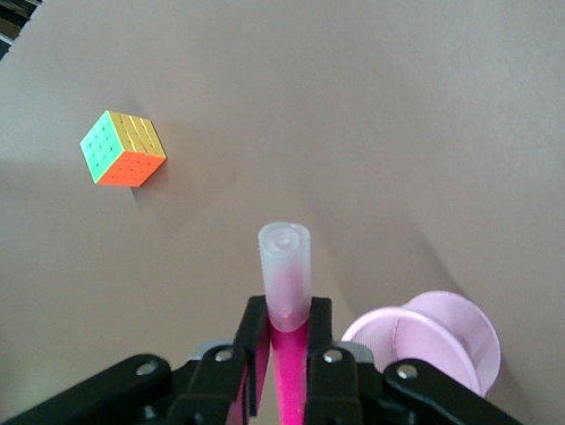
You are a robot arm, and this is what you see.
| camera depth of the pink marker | 13.9 centimetres |
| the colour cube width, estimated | 9.6 centimetres |
